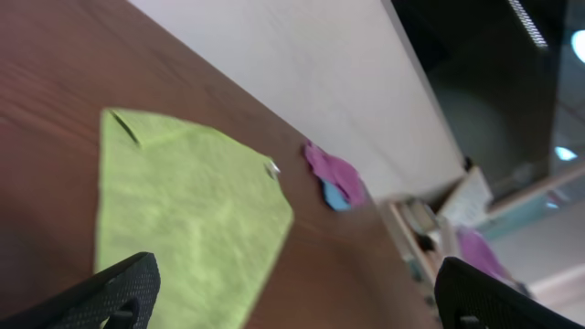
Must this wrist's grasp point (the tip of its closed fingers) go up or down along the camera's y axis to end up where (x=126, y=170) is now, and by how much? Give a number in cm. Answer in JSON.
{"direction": "up", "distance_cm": 2.9}

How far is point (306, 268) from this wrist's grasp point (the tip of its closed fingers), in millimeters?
383

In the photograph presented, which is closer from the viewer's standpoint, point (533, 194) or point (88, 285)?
point (88, 285)

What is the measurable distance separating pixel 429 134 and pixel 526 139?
0.787m

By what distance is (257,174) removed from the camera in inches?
19.68

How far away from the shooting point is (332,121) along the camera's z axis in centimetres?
90.6

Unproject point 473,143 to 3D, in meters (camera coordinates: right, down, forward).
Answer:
(0.826, -0.102, 1.363)

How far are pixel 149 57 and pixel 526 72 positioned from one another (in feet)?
4.350

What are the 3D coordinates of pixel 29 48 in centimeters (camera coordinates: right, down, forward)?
(-25.4, -11.1, 28.1)

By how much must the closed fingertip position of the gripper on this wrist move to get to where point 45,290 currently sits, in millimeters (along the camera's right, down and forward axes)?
(-159, 46, 92)

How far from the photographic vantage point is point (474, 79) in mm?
1045

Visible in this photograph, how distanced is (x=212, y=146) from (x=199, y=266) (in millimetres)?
194

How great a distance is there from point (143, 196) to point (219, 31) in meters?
0.431

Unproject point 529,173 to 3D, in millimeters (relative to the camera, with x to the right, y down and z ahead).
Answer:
(1523, 52, 1908)

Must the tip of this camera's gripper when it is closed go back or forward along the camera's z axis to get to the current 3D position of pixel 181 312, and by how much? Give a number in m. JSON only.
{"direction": "forward", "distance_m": 0.156}

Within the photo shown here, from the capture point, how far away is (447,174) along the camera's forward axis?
4.985ft

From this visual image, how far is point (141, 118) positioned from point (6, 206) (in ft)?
0.562

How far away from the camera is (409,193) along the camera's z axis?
4.913ft

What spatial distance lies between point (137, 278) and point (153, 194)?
0.772 ft

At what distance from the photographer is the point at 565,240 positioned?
106.15 inches

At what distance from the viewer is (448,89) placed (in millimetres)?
1026

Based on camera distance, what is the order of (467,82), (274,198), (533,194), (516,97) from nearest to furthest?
(274,198)
(467,82)
(516,97)
(533,194)

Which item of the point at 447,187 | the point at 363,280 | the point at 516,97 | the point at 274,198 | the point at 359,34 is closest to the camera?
the point at 274,198

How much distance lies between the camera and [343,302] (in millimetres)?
487

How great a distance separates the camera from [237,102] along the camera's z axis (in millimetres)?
611

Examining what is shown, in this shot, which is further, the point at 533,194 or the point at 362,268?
the point at 533,194

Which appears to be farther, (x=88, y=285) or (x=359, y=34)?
(x=359, y=34)
